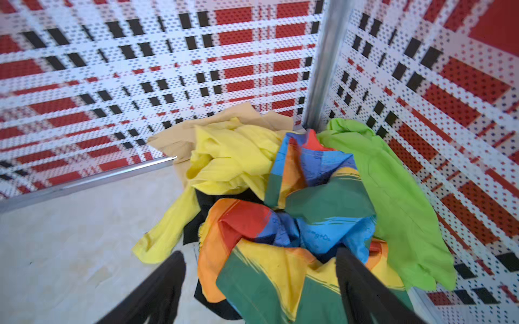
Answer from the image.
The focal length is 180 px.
If I pad the canvas so the tan cloth at pixel <175, 141> ends up centred, which side needs the extra padding, left or right? Answer: left
Would the tan cloth at pixel <175, 141> appear on the left or right if this photo were shown mirrored? Answer: right
